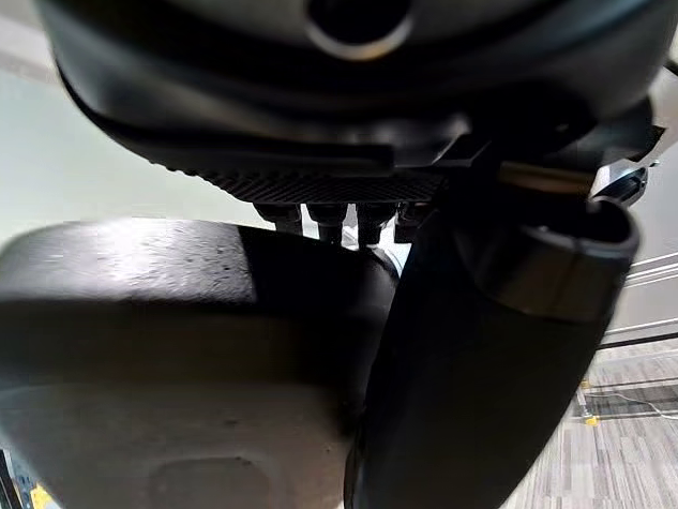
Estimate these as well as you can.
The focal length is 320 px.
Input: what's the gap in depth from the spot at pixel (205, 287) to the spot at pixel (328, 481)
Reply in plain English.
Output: I'd say 0.031 m.
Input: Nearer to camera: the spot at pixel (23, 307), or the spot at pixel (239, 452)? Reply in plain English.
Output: Closer: the spot at pixel (23, 307)
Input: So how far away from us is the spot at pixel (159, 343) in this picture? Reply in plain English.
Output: The spot at pixel (159, 343) sits about 0.078 m away.
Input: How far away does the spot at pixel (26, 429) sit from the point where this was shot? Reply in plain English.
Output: I'd estimate 0.088 m.
